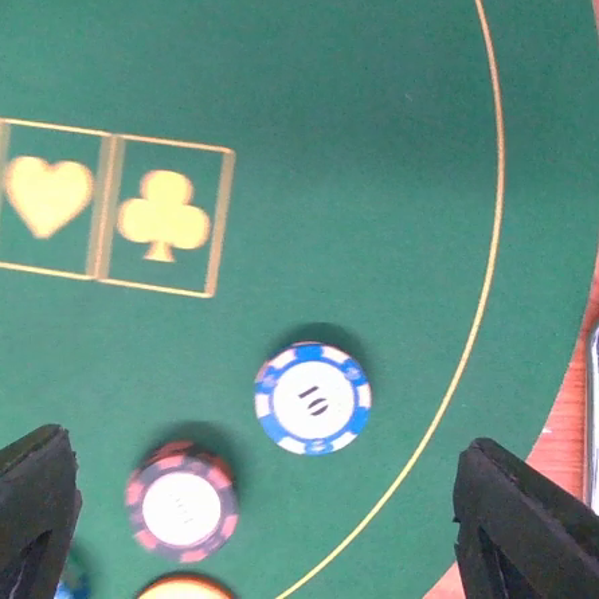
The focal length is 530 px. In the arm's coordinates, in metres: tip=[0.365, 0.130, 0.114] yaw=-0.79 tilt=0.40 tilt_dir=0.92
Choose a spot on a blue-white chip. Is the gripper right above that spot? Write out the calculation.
Blue-white chip: at (312, 390)
Spot straight below the gripper: (285, 357)
Gap right in the picture ~ 0.009 m
Gap up in the picture ~ -0.011 m
Picture right, in the arm's axes = (cos(yaw), sin(yaw)) = (cos(-0.79), sin(-0.79)) = (0.704, -0.710)
Picture up, in the arm's axes = (-sin(yaw), cos(yaw)) = (0.710, 0.704)
Move = gap right * picture right + gap up * picture up = 0.009 * (0.704, -0.710) + (-0.011) * (0.710, 0.704) = (-0.001, -0.014) m
Goal = tip + move = (0.365, 0.130) + (-0.001, -0.014) = (0.364, 0.116) m
Distance to move = sqrt((-0.001)**2 + (-0.014)**2) = 0.014 m
Lined up (within 0.02 m)? 0.014 < 0.02, so yes
